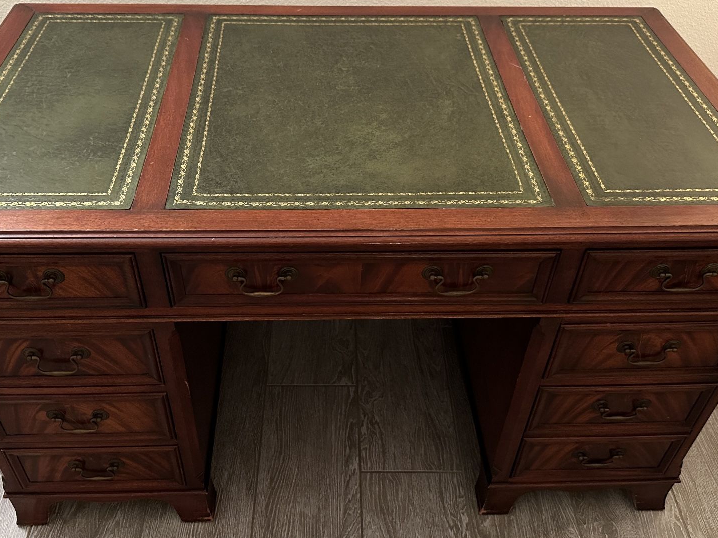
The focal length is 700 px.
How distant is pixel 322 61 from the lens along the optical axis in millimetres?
1315

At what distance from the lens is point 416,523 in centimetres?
153

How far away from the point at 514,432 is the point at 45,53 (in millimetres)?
1145

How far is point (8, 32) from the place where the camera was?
1.34 metres

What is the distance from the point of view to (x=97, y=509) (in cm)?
152

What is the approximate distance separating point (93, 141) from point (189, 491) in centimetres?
74

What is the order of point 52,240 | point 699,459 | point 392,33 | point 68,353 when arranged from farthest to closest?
point 699,459 → point 392,33 → point 68,353 → point 52,240

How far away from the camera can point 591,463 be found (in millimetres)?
1451

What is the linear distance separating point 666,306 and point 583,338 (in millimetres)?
139

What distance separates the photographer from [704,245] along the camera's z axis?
3.42 ft

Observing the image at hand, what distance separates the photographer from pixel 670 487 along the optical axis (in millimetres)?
1519

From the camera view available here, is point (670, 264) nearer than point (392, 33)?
Yes

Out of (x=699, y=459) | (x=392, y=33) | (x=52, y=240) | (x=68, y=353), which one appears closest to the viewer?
(x=52, y=240)

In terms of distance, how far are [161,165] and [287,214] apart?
0.23 m

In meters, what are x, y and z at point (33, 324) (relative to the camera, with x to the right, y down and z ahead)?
(-0.51, 0.09, 1.10)

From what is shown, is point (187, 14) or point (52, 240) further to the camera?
point (187, 14)

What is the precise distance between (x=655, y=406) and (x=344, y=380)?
76cm

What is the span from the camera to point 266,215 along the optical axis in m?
1.00

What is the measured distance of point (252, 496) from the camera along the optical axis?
156cm

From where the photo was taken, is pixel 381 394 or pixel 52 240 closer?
pixel 52 240

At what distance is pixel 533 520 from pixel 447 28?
1.07 meters

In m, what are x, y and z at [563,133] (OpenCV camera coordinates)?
(0.34, -0.23, 1.17)

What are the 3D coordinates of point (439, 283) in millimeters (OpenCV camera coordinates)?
(123, 22, 1071)
